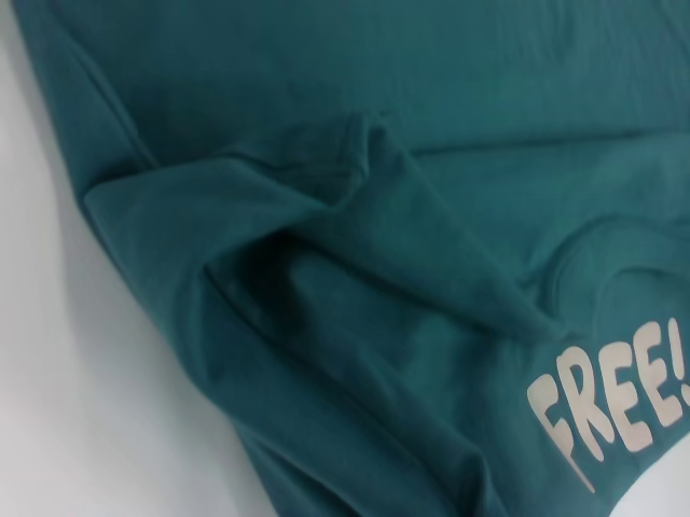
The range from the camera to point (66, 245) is 176 mm.
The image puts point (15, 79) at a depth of 174 mm.
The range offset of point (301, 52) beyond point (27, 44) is 57 mm.
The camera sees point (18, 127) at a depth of 173 mm.
